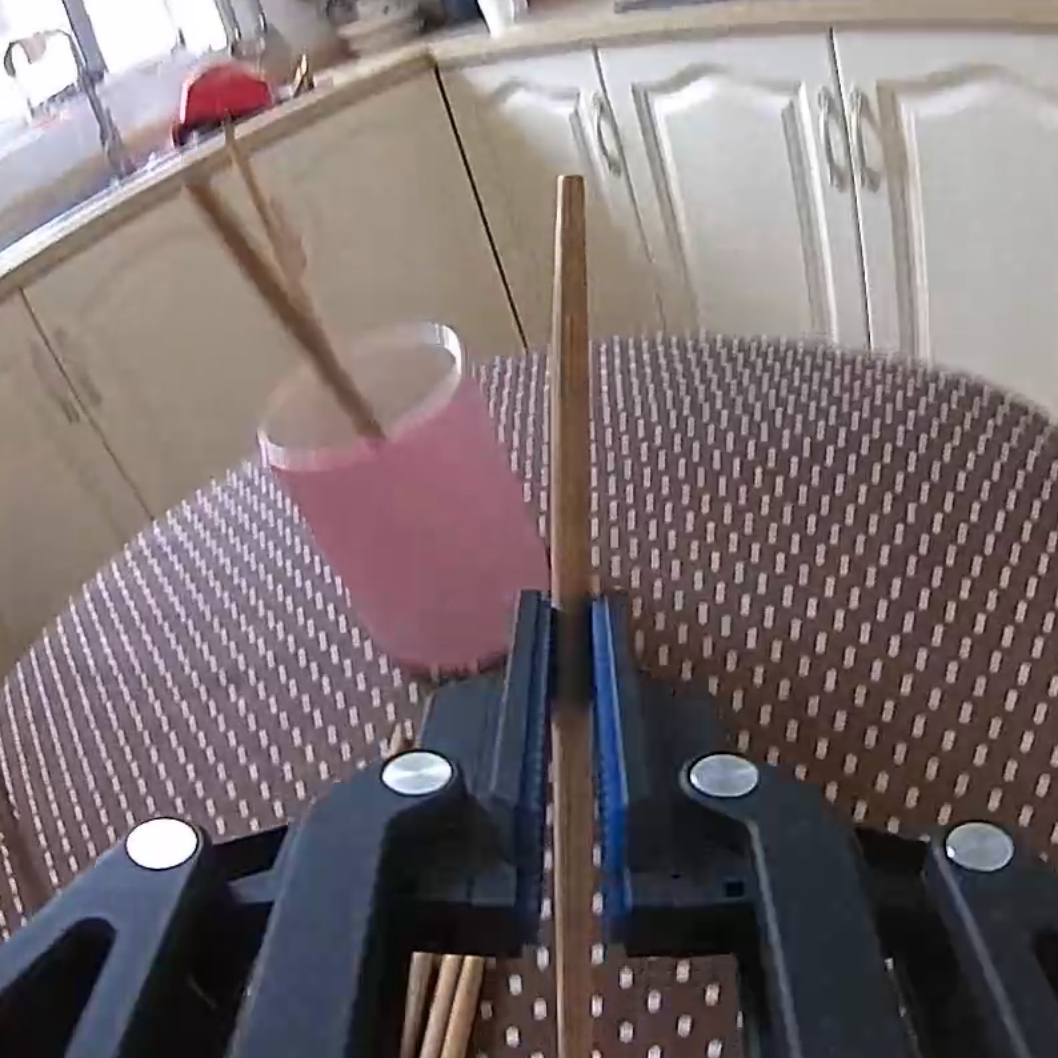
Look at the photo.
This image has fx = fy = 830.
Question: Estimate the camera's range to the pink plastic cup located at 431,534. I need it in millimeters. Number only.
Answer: 282

